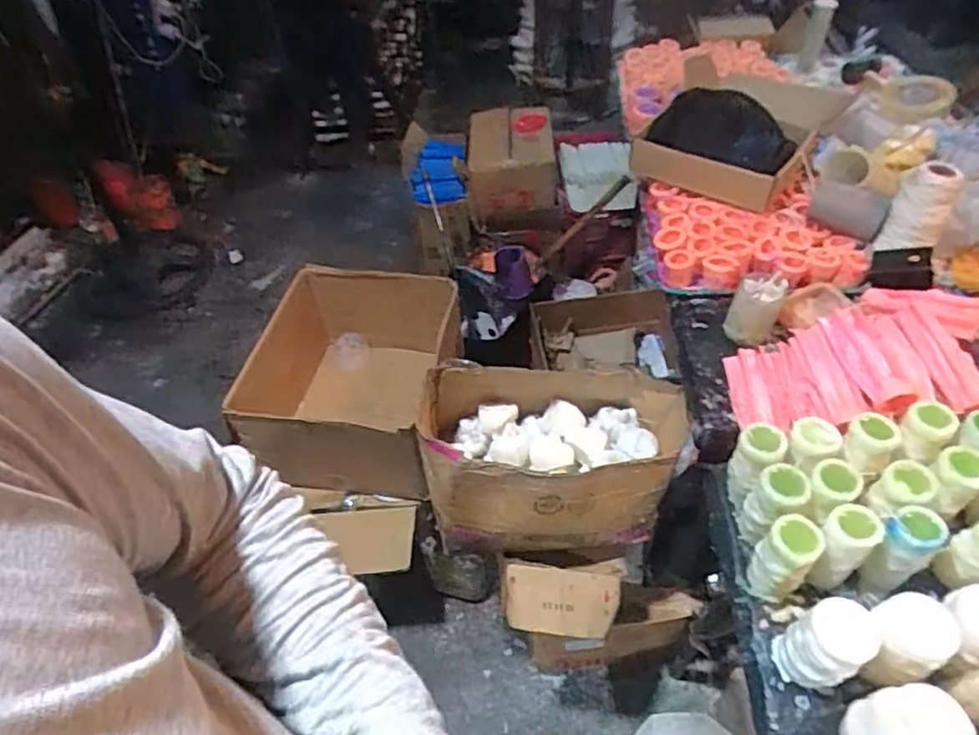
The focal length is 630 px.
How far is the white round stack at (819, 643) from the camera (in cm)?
62.2
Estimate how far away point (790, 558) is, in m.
0.655
